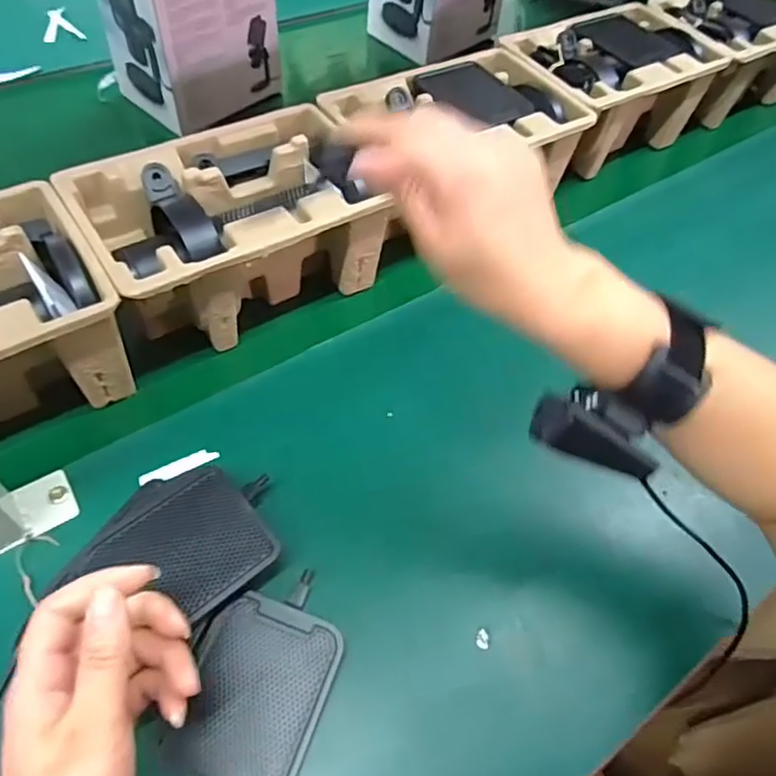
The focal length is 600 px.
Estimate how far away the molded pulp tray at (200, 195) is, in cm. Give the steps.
Edge pixels: (108, 277), (389, 199)
Actual span ≈ 24.0 cm
Span in the image = √((389 - 108)² + (277 - 199)²) = 292 px
Depth = focal length · actual span / span in the image = 600 · 24.0 / 292 = 49.3 cm
